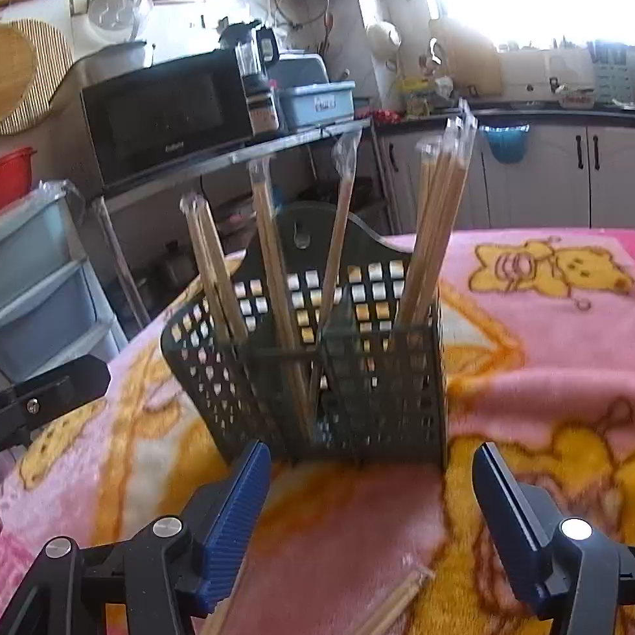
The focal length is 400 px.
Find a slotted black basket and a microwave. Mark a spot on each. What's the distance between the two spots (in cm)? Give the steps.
Slotted black basket: at (380, 399), depth ≈ 23.0 cm
Microwave: at (135, 124), depth ≈ 66.5 cm
Difference in the image plane ≈ 75.0 cm
Depth difference = 66.5 - 23.0 = 43.5 cm
Distance = sqrt(difference in the image plane^2 + depth difference^2) = sqrt(75.0^2 + 43.5^2) = 86.7 cm
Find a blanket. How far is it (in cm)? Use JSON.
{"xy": [618, 387], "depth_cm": 25.2}
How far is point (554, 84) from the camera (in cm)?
140.6
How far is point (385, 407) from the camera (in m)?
0.23
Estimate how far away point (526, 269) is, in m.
0.47
